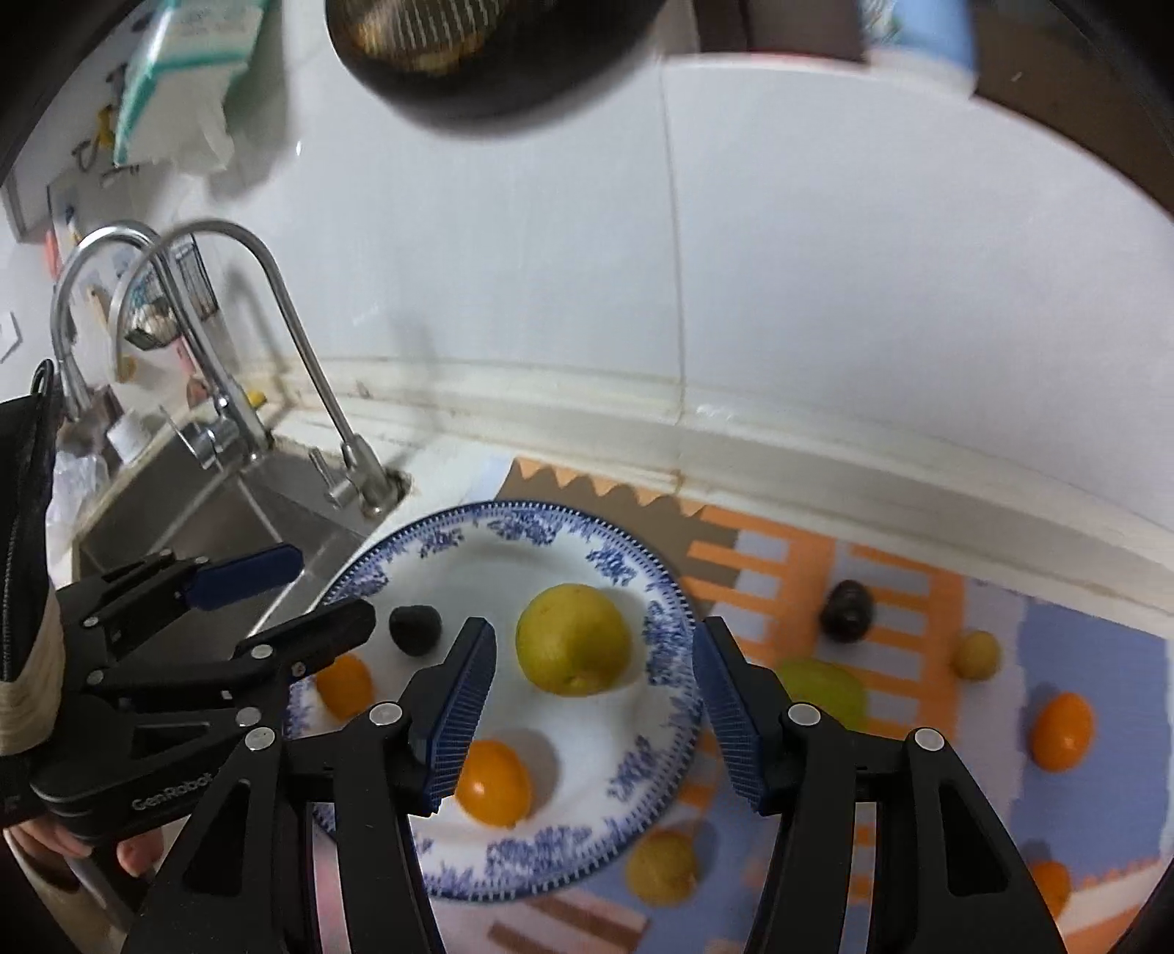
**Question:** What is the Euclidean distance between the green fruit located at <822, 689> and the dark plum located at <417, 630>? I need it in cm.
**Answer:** 18.1 cm

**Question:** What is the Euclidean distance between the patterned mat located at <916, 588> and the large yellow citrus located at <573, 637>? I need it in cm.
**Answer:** 18.4 cm

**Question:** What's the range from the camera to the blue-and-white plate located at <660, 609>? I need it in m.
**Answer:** 0.208 m

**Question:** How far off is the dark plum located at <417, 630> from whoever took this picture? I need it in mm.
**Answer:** 205 mm

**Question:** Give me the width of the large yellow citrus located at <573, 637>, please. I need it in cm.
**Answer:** 4.7 cm

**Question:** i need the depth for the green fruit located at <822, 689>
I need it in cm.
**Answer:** 13.5 cm

